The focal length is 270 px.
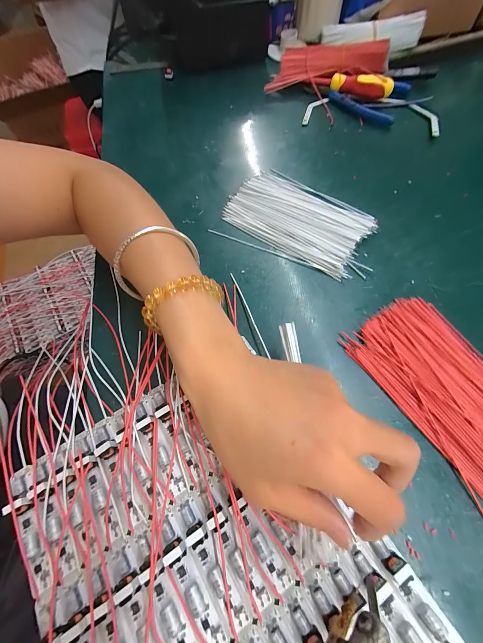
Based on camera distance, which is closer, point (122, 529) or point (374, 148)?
point (122, 529)

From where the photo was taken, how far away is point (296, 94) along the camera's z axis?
1.183 feet

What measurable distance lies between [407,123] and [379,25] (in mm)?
136

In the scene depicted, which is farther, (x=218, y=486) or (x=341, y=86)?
(x=341, y=86)

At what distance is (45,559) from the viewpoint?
0.546 feet

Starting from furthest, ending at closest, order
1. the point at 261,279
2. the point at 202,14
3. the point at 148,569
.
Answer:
the point at 202,14
the point at 261,279
the point at 148,569

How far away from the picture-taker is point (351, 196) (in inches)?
11.67

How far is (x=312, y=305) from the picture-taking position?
243mm

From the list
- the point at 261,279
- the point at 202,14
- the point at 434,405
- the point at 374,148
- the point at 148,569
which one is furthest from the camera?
the point at 202,14

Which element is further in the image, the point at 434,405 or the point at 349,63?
the point at 349,63

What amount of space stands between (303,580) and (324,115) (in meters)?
0.47

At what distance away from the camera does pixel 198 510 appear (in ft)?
0.57

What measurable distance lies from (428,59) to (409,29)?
5.5 cm

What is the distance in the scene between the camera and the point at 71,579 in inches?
6.39

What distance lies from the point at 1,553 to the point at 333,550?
0.28 meters

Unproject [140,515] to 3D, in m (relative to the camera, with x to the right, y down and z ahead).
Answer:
(-0.065, 0.126, 0.174)

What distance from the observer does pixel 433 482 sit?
0.583ft

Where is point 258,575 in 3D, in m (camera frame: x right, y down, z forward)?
(0.010, 0.151, 0.159)

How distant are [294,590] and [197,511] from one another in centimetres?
7.0

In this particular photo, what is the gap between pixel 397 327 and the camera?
0.22 metres

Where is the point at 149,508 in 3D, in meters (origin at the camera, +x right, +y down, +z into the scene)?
(-0.060, 0.123, 0.176)

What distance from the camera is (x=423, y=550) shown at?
0.532 ft

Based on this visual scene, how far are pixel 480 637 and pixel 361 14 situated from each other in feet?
2.04
